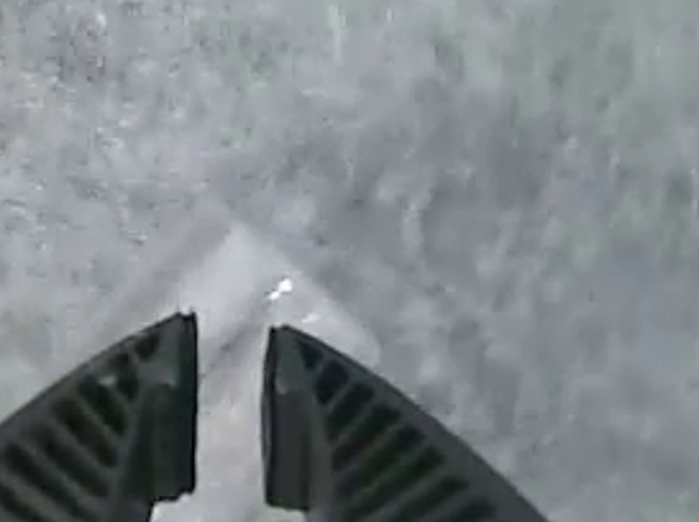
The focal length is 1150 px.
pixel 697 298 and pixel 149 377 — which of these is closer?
pixel 149 377

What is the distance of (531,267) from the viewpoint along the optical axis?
0.758 feet

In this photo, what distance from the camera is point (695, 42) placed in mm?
240

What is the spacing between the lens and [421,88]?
0.756 feet

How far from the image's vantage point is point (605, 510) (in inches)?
9.05

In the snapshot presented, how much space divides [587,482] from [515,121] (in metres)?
0.07

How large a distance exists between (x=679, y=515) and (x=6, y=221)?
14.2cm

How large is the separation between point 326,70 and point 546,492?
0.304 ft

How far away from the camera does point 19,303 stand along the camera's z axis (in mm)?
215

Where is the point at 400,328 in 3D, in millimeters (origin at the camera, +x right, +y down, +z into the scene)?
(10, 13, 226)

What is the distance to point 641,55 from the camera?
238 mm

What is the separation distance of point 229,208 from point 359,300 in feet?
0.10

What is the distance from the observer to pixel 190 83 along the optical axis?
0.22 meters

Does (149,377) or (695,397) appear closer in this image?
(149,377)

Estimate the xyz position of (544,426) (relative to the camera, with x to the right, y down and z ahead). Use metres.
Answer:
(0.038, 0.032, 0.229)

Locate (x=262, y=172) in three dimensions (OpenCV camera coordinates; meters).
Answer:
(-0.017, -0.017, 0.224)

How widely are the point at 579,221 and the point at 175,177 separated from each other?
81 millimetres

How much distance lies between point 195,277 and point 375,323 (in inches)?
1.41

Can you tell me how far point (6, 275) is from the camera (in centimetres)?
21.5

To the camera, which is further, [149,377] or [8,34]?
[8,34]

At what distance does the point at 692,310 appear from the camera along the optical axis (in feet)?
0.77
